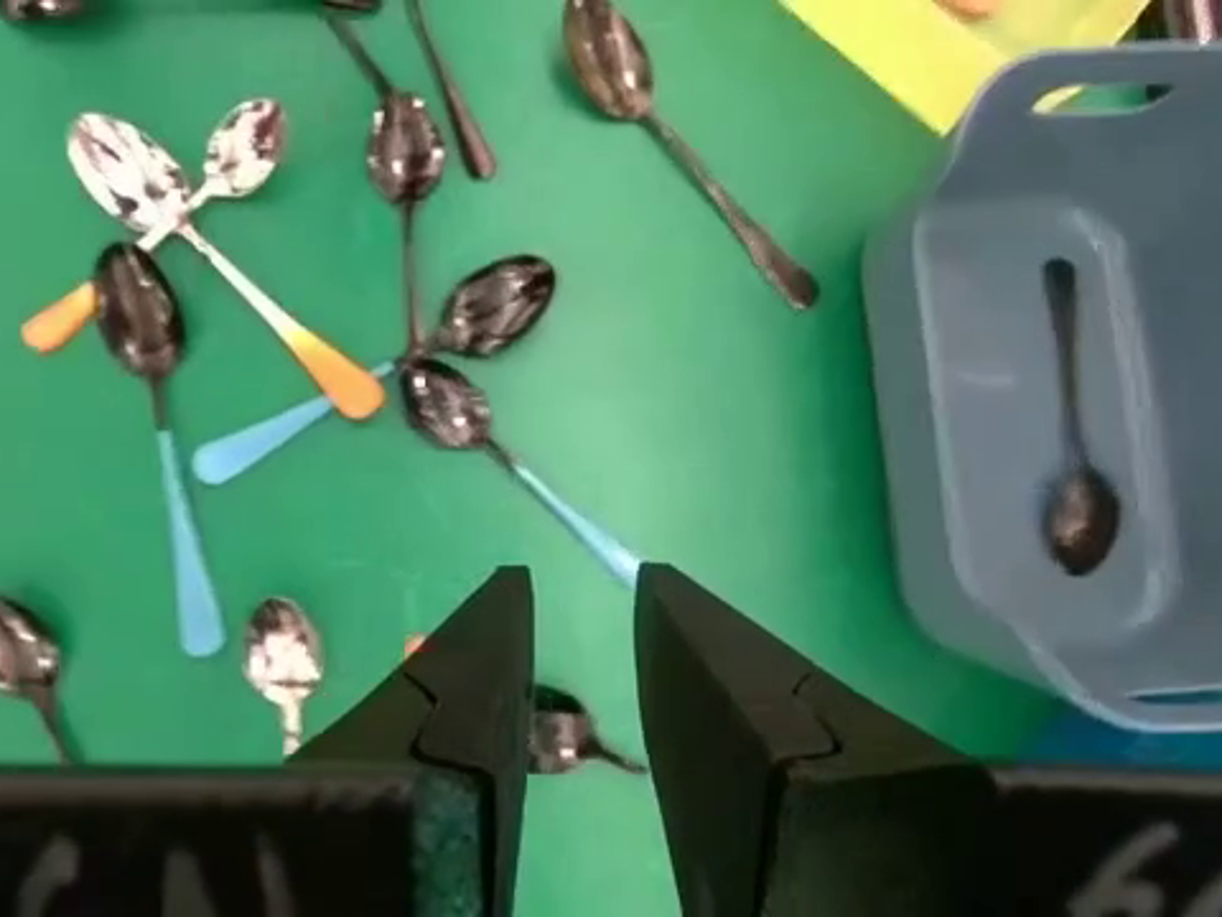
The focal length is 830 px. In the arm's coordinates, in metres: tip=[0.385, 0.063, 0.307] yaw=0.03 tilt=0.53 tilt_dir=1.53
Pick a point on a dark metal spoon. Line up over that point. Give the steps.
Dark metal spoon: at (8, 645)
Going straight down, the gripper lands at: (489, 605)
Gap right in the image ≈ -0.221 m
Gap up in the image ≈ -0.020 m
Image right, in the arm's axes = (cos(yaw), sin(yaw)) = (cos(0.03), sin(0.03)) = (1.000, 0.030)
Image up, in the arm's axes = (-sin(yaw), cos(yaw)) = (-0.030, 1.000)
Move = gap right × image right + gap up × image up = -0.221 × (1.000, 0.030) + (-0.020) × (-0.030, 1.000) = (-0.220, -0.027) m
Goal = tip + move = (0.385, 0.063) + (-0.220, -0.027) = (0.165, 0.036) m
Distance to move = √((-0.220)² + (-0.027)²) = 0.222 m
Lined up before moving (within 0.02 m)? 0.222 ≥ 0.02, so no
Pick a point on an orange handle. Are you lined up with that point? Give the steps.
Orange handle: at (54, 327)
Going straight down, the gripper lands at: (489, 605)
Gap right in the image ≈ -0.219 m
Gap up in the image ≈ 0.135 m
Image right, in the arm's axes = (cos(yaw), sin(yaw)) = (cos(0.03), sin(0.03)) = (1.000, 0.030)
Image up, in the arm's axes = (-sin(yaw), cos(yaw)) = (-0.030, 1.000)
Move = gap right × image right + gap up × image up = -0.219 × (1.000, 0.030) + 0.135 × (-0.030, 1.000) = (-0.223, 0.128) m
Goal = tip + move = (0.385, 0.063) + (-0.223, 0.128) = (0.162, 0.191) m
Distance to move = √((-0.223)² + 0.128²) = 0.257 m
Lined up (within 0.02 m)? 0.257 ≥ 0.02, so no
